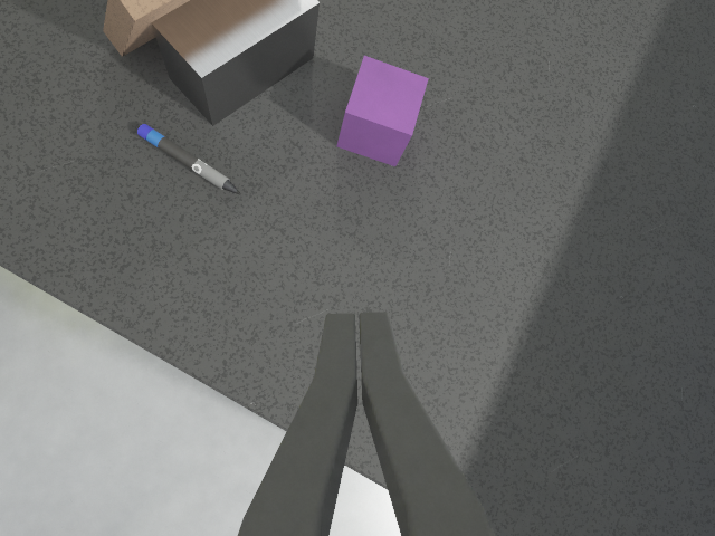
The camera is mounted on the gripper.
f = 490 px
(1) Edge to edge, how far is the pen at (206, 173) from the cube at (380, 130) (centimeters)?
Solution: 8.8
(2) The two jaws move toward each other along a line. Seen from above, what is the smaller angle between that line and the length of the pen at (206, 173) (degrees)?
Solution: 34
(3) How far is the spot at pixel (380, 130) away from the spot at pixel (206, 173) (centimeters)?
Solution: 13.5
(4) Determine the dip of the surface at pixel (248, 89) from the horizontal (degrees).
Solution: 90
